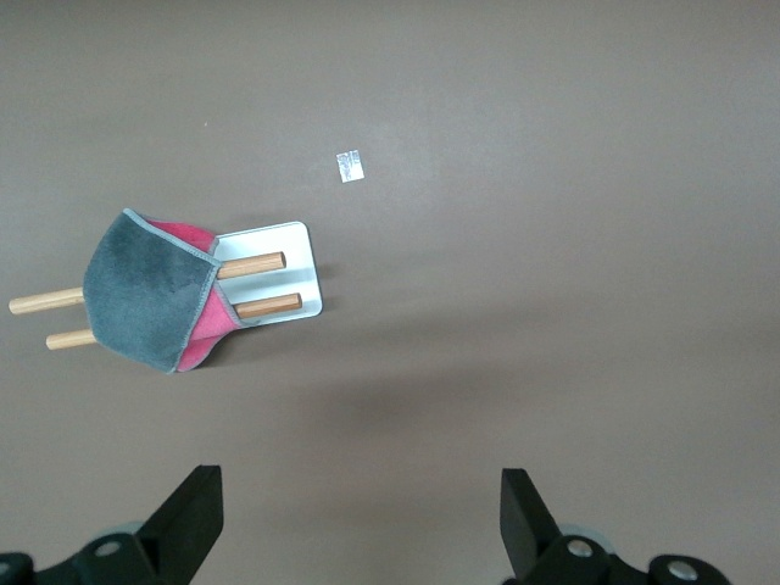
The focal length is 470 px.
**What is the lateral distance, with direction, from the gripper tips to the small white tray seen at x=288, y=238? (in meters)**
left by 0.106 m

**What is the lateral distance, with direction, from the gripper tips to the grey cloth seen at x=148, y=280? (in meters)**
left by 0.200 m

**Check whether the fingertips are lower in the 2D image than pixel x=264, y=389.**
yes

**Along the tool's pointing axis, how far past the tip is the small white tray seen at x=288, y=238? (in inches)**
14.4 in

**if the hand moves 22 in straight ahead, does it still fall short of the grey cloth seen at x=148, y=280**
no

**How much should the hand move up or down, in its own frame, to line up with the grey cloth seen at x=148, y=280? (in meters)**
up by 0.055 m

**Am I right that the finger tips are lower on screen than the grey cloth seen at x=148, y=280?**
yes

